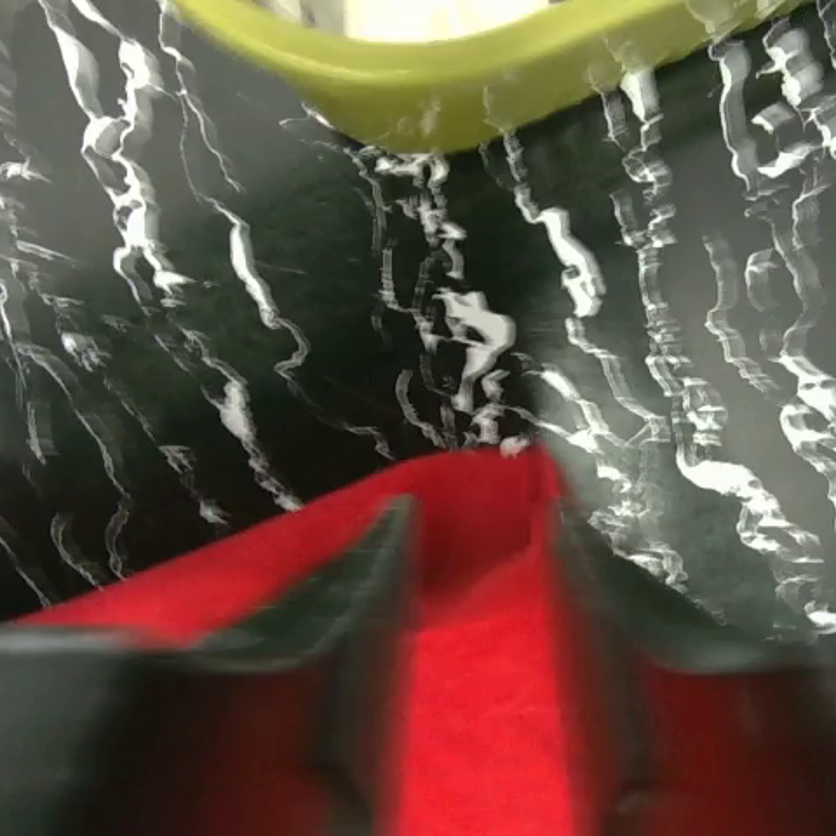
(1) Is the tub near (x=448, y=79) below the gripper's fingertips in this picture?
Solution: no
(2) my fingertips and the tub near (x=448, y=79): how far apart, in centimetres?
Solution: approx. 10.2 cm
